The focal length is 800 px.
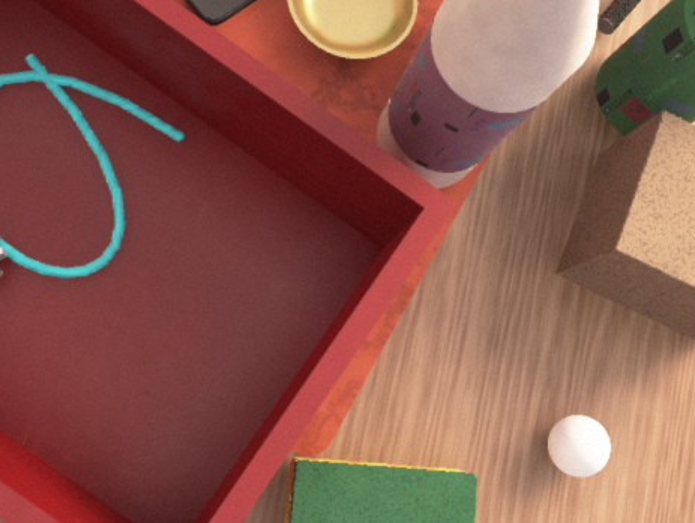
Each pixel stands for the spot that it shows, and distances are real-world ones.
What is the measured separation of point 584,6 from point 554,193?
243 mm

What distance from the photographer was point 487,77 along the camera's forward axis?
388 millimetres

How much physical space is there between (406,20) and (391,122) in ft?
0.312

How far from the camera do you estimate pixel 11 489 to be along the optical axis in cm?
37.9

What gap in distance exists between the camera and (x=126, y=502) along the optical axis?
1.627 feet

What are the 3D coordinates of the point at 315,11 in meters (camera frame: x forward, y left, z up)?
(0.573, 0.023, 0.180)

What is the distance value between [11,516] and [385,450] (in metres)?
0.237

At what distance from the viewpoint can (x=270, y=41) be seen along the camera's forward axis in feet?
1.864

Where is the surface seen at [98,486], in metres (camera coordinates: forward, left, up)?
(0.495, 0.153, -0.138)

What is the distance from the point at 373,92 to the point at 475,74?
0.618 ft

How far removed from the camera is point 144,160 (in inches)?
21.09

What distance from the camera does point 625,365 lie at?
22.32 inches

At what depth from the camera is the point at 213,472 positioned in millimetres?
507

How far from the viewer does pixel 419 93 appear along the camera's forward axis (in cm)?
45.6

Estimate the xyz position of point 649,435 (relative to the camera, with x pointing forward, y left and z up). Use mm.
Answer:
(560, -212, -122)

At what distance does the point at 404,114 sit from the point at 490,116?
0.255 ft

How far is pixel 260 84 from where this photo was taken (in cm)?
43.5
